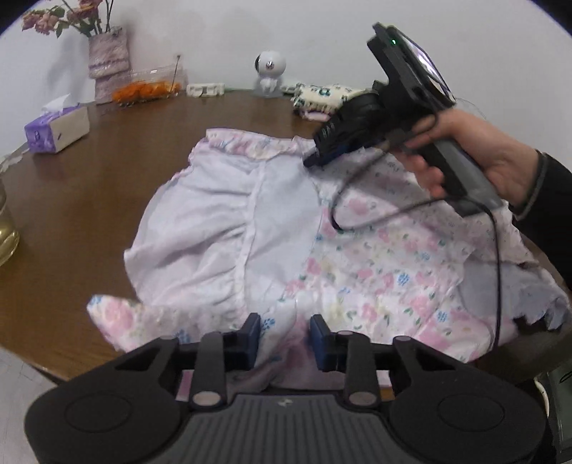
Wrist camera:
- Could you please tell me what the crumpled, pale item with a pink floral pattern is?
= It is a piece of floral-patterned fabric.
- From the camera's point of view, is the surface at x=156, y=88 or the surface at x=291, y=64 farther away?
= surface at x=291, y=64
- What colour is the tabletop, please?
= Dark brown
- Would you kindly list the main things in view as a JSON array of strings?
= ["table", "floral fabric", "vase with flowers", "small purple and white box", "clear container with orange contents", "hand", "black handheld device with a cable"]
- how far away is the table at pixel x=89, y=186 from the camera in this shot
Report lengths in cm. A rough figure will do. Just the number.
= 27
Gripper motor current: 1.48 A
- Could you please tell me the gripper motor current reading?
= 1.48 A
